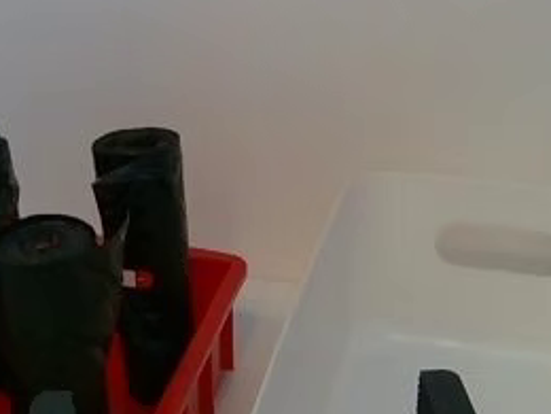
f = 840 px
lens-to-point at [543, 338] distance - 53.6 centimetres
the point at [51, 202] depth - 65.4 centimetres
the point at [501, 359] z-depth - 54.0 centimetres
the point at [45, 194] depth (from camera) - 65.1 centimetres
